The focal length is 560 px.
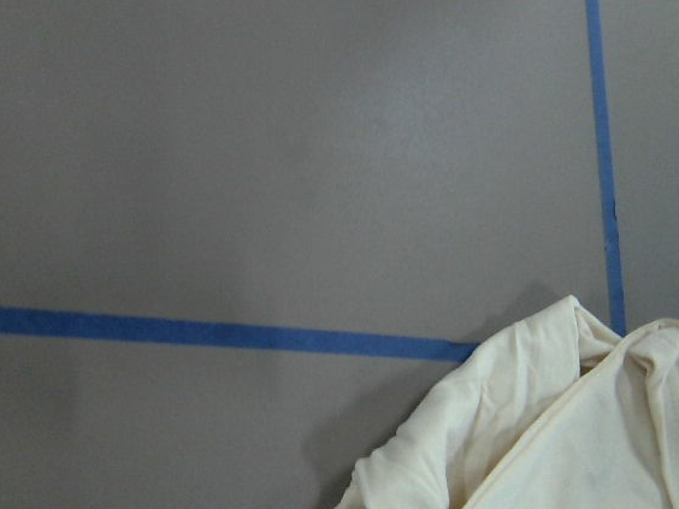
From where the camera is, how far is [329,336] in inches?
9.13

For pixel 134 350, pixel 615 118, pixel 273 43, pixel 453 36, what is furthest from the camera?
pixel 615 118

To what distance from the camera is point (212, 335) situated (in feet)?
0.715

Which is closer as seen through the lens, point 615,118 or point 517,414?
point 517,414

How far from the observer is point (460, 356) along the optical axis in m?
0.251

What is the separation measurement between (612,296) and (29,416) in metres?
0.265

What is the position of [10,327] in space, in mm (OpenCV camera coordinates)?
(-117, 26, 196)

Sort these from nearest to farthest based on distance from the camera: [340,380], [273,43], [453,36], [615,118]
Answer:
[340,380] → [273,43] → [453,36] → [615,118]

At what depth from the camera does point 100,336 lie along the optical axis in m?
0.206

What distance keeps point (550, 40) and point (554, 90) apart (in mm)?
30

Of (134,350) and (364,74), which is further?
(364,74)

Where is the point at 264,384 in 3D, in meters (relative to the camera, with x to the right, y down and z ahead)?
(-0.030, 0.051, 0.221)

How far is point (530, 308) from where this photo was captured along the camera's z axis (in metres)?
0.267

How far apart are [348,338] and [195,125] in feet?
0.358

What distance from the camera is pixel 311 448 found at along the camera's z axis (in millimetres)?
221

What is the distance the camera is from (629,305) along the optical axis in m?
0.287

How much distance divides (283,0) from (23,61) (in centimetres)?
11.3

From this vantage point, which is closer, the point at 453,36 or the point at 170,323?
the point at 170,323

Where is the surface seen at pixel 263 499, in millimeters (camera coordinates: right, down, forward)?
(-29, 94, 213)

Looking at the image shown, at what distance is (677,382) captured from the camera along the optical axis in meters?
0.277

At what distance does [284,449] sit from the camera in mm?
219

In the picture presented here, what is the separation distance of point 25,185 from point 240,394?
11.2cm

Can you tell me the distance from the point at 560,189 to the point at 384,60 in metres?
0.111
